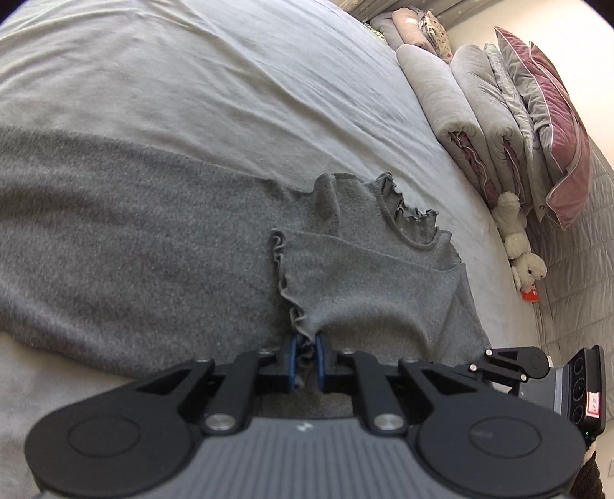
depth reading for the point at 71,212: 10.6cm.
the bed seen at 191,84 z distance from camera: 18.4cm.
